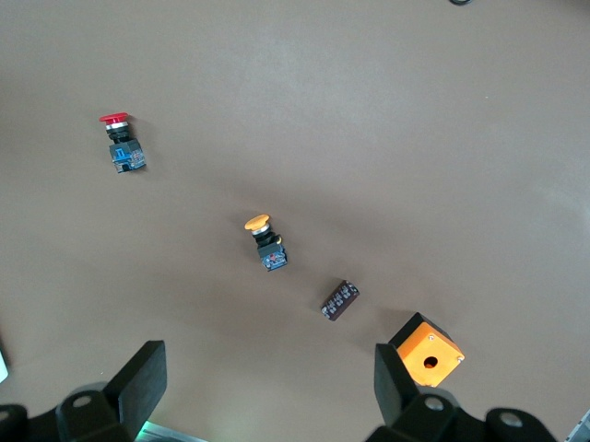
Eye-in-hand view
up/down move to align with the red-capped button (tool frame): 0.165 m up.
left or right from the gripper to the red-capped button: Left.
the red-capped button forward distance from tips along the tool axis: 0.344 m.
